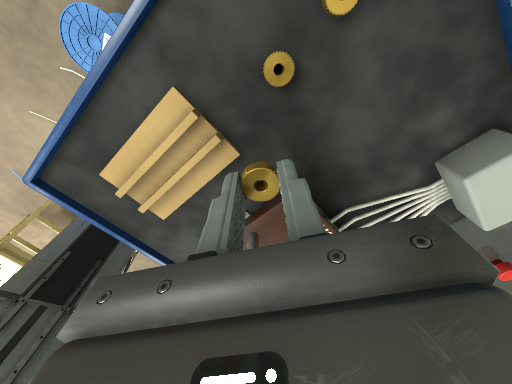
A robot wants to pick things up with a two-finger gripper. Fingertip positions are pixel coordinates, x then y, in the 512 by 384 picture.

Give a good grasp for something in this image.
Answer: [[264, 94], [293, 40]]

